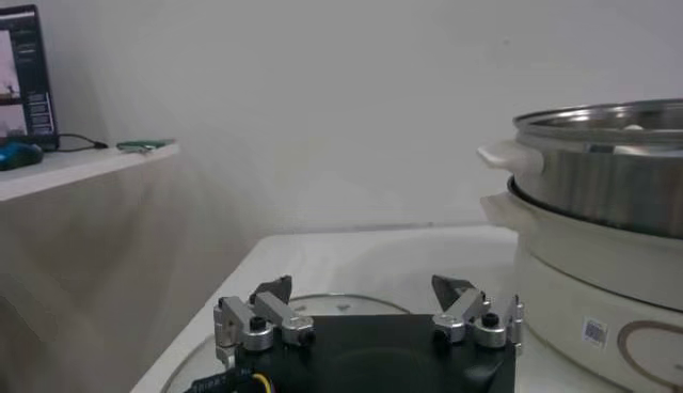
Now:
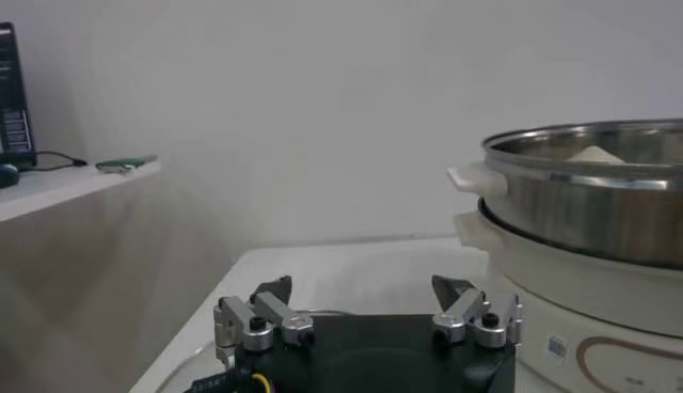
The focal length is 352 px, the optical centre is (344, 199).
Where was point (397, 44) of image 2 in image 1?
[420, 24]
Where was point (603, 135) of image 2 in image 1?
[645, 115]
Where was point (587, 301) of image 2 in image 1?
[631, 282]
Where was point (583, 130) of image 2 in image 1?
[623, 110]
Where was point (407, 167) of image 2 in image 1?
[428, 152]
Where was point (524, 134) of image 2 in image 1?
[559, 114]
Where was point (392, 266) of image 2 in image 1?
[411, 253]
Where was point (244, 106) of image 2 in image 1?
[263, 89]
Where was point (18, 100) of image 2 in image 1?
[41, 83]
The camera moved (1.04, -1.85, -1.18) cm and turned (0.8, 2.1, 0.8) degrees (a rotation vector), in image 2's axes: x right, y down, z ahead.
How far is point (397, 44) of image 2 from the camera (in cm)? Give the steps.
Same point in image 1: (420, 24)
Lens distortion: small
Without the rotation = (420, 24) rotated by (-0.8, -2.1, -0.8) degrees = (404, 30)
Shift in y = 30 − 44 = -14 px
Pixels from centre = 30 − 199 = -169 px
Depth = (focal length × move down − pixels from centre × move ahead) ÷ shift = (352 × (-1.85) − (-169) × (-1.18)) ÷ (-14) = (-651.2 − 199.42) ÷ (-14) = -850.62 ÷ (-14) = 60.8 cm
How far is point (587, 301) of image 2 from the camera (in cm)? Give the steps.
Same point in image 1: (631, 282)
Lens distortion: small
Without the rotation = (631, 282) rotated by (-0.8, -2.1, -0.8) degrees = (612, 281)
Shift in x = 612 − 587 = 25 px
Pixels from centre = 612 − 344 = 268 px
Depth = (focal length × move right − pixels from centre × move ahead) ÷ shift = (352 × 1.04 − 268 × (-1.18)) ÷ 25 = (366.08 − (-316.24)) ÷ 25 = 682.32 ÷ 25 = 27.3 cm
